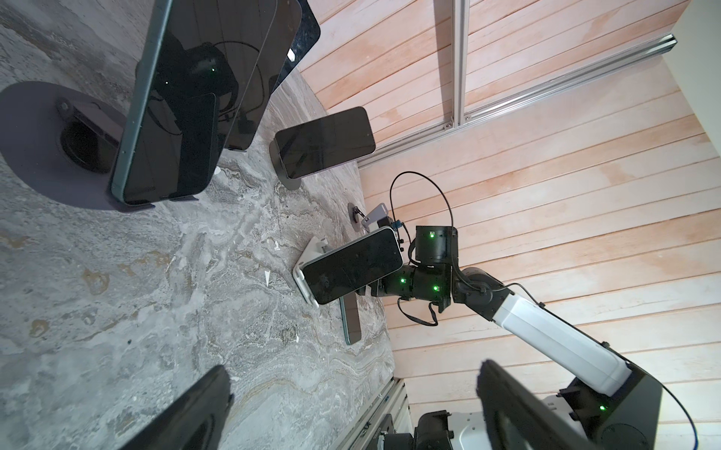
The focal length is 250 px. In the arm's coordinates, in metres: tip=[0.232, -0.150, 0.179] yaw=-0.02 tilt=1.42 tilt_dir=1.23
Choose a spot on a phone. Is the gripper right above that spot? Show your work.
Phone: pixel (329, 141)
Going straight down, the gripper lands at: (86, 420)
Error right in the picture ≈ 0.067 m
Error up in the picture ≈ 0.333 m
Picture right, in the arm's axes = (cos(yaw), sin(yaw)) = (cos(-0.02), sin(-0.02)) = (1.000, -0.020)
Picture up, in the arm's axes = (-sin(yaw), cos(yaw)) = (0.020, 1.000)
Move = error right × picture right + error up × picture up = 0.067 × (1.000, -0.020) + 0.333 × (0.020, 1.000) = (0.074, 0.332) m
Target = tip + move = (0.232, -0.150) + (0.074, 0.332) = (0.306, 0.182) m
Length of the move = √(0.074² + 0.332²) = 0.340 m
Lined up (within 0.02 m)? 0.340 ≥ 0.02, so no
